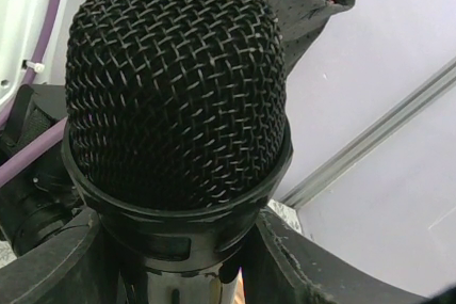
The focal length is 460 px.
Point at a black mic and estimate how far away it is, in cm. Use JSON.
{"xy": [176, 144], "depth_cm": 8.9}
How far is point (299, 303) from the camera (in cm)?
6.7
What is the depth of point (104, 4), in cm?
9.1
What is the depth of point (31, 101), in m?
0.31
